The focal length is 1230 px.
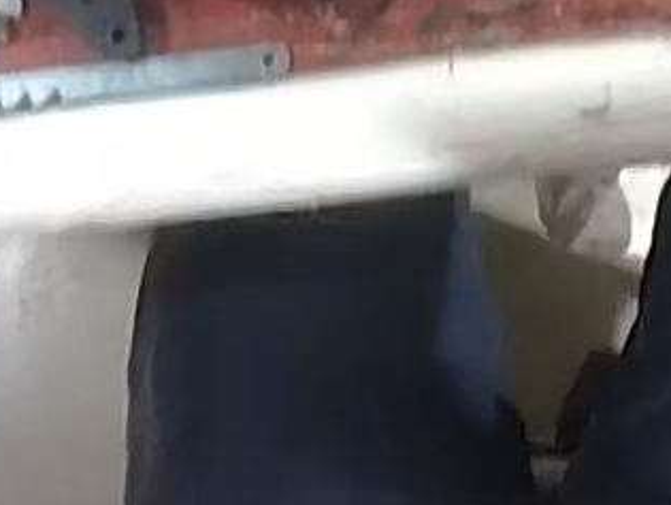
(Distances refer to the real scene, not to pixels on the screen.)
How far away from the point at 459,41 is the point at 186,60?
102 mm

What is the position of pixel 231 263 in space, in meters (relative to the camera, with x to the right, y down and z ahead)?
(-0.048, 0.005, 0.573)

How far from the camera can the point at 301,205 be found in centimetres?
46.5

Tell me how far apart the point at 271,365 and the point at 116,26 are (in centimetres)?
17.6

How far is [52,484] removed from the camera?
3.909ft

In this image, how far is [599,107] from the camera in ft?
1.44

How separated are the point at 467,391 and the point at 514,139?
0.18 m

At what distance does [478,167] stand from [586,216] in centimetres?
42.2

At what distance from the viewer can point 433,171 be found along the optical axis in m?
0.46

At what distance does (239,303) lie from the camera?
1.870 ft

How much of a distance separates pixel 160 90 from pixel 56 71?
0.129 feet

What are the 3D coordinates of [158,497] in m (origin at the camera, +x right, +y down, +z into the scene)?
(-0.081, 0.112, 0.583)

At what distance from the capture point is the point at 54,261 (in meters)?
1.20

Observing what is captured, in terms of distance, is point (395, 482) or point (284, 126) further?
point (395, 482)

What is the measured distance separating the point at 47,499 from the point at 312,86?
82.7cm

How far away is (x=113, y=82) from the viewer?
1.510 feet

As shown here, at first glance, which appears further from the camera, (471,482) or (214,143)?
(471,482)

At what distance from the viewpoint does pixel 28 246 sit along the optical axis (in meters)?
1.19

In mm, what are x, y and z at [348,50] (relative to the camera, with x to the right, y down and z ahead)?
(5, -76, 462)

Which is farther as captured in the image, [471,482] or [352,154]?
[471,482]

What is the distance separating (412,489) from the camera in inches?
22.27
